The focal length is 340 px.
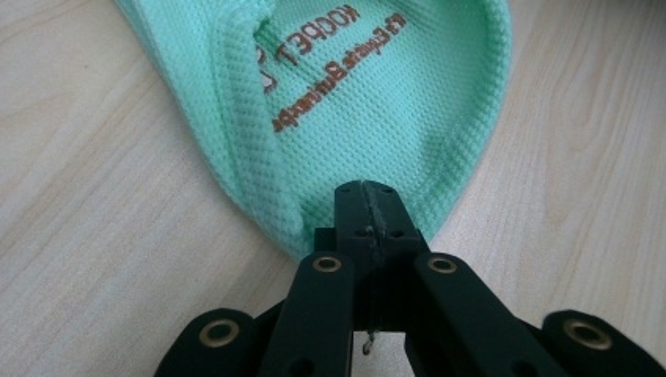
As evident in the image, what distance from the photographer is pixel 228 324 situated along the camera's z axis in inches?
2.28

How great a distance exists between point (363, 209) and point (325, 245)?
13mm

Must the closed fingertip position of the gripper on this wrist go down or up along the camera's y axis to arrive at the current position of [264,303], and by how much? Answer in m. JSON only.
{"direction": "down", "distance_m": 0.027}

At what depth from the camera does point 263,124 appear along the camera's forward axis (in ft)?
0.311

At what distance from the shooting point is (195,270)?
3.98 inches

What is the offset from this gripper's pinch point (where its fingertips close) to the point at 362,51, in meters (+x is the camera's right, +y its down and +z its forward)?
(0.001, -0.057, 0.009)

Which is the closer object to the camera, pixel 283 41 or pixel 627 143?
pixel 283 41

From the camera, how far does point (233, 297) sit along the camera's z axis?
0.101m

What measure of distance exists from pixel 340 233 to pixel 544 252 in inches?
3.63

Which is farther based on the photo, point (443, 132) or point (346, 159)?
point (443, 132)

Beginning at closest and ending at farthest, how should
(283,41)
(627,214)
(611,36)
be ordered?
(283,41) → (627,214) → (611,36)

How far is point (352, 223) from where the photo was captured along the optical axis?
8.1cm

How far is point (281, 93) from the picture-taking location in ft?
0.352

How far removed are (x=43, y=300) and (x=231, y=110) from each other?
72 mm

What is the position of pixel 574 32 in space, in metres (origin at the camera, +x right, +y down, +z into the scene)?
(0.122, -0.079, 0.171)

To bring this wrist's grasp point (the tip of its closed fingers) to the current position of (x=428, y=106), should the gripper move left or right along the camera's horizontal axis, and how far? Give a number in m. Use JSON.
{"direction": "right", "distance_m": 0.025}

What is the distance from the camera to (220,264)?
10.3 centimetres

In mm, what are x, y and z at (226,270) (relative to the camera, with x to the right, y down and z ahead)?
(-32, 25, 103)

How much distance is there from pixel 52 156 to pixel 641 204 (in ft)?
0.723

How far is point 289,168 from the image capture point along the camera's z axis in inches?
3.87

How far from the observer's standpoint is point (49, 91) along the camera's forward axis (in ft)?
0.360

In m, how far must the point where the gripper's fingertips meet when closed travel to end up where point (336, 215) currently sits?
0.031

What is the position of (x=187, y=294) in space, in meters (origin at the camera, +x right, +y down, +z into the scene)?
(-0.042, 0.031, 0.099)

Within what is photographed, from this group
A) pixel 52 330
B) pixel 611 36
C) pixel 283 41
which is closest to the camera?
pixel 52 330

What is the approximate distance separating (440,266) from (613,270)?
4.12 inches

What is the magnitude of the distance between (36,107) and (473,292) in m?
0.136

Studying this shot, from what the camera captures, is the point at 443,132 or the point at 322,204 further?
the point at 443,132
